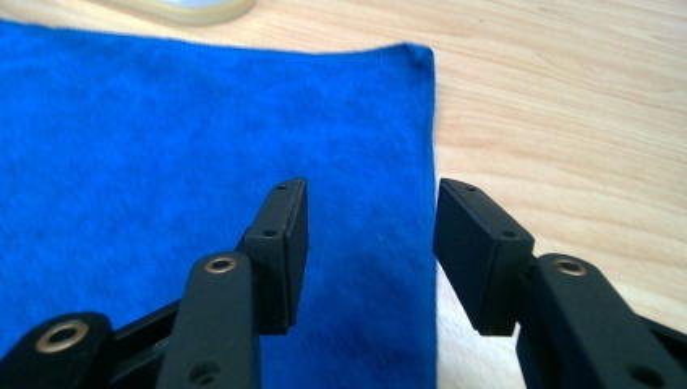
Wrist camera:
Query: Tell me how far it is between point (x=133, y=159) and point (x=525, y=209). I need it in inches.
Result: 6.9
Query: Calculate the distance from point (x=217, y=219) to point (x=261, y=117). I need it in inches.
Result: 2.3
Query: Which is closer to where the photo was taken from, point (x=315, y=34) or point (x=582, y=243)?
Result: point (x=582, y=243)
